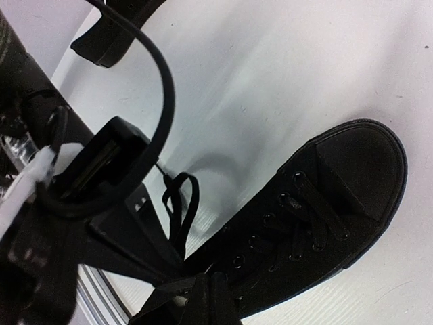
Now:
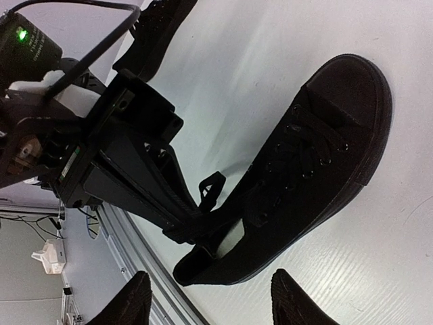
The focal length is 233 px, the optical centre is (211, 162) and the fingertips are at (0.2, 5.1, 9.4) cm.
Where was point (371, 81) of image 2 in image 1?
[395, 169]
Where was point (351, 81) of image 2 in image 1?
[372, 162]
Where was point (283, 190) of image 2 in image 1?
[264, 272]
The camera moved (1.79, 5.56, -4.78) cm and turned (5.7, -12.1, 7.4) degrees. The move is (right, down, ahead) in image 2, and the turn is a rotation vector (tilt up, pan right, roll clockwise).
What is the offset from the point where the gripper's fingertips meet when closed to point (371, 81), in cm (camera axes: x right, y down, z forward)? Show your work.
Match in image 1: (395, 169)
Lens distortion: too large to triangulate
Depth by eye ~ 13.3 cm
Right of the camera ~ 11.5 cm
Down from the camera ~ -5.8 cm
From the fingertips = (right, down, depth) - fingertips = (11.5, -5.8, 13.3) - (0.2, 5.1, 9.4) = (11.3, -10.9, 3.9) cm
Would closing now pinch that exact spot? no
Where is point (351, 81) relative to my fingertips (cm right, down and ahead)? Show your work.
Match in image 1: (372, 162)
Lens distortion: noticeable, but triangulation still works here
Corrected for the turn = (372, 162) rotated by (-5.7, 12.1, -7.4) degrees = (459, 159)
Shift in x = 459 - 351 = 108 px
Pixels from centre = 459 - 211 = 248 px
Depth = (focal length * move right - pixels from centre * move ahead) / shift = (233 * 1.79 - 248 * (-4.78)) / 108 = (417.07 - (-1185.44)) / 108 = 1602.51 / 108 = 14.8 cm
Right of the camera ~ 10.6 cm
Down from the camera ~ -6.2 cm
From the fingertips = (right, down, depth) - fingertips = (10.6, -6.2, 14.8) - (0.2, 5.1, 9.4) = (10.4, -11.3, 5.4) cm
Would closing now pinch that exact spot? no
